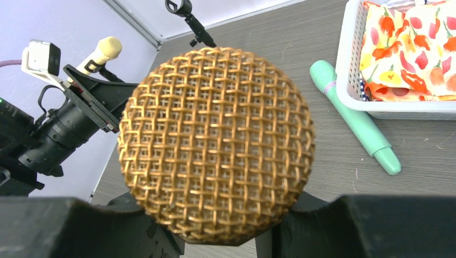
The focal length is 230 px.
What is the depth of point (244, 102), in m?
0.06
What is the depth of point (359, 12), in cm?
36.7
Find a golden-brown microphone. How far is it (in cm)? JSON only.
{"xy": [215, 136], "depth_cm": 5.9}
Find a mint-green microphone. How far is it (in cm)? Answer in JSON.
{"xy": [374, 142], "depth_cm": 33.8}
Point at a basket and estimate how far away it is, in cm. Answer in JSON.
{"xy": [420, 110], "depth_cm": 26.1}
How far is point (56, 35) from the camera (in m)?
0.70
